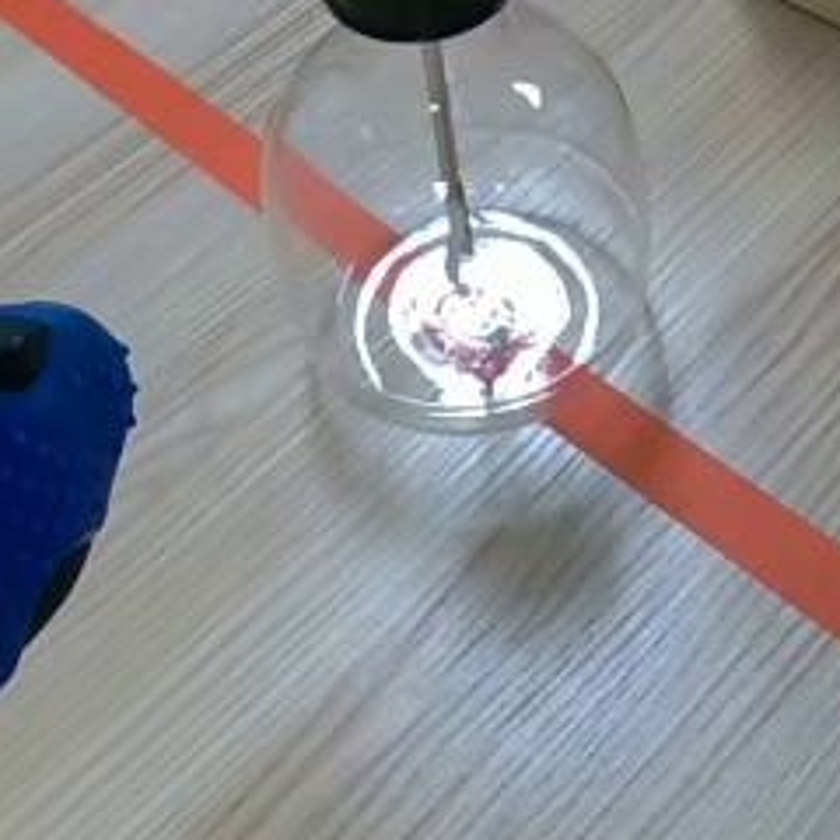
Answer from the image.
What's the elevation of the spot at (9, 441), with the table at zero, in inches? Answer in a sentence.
It's 8.8in up.
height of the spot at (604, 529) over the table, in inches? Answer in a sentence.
It's 0.0in up.
